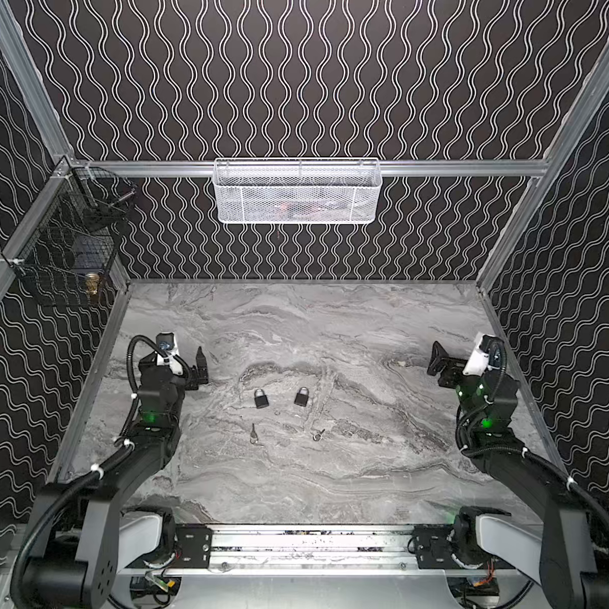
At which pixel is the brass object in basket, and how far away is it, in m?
(92, 279), 0.820 m
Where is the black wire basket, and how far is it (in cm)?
(71, 249), 92.0 cm
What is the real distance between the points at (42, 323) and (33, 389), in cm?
14.8
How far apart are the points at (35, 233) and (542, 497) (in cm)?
98.0
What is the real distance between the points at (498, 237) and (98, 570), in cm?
121.9
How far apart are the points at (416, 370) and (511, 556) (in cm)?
50.9
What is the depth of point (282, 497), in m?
0.823
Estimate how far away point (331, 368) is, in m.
1.022
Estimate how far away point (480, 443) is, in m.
0.648
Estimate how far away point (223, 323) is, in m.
1.122
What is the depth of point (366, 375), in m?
1.010
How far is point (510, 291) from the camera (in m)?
1.123
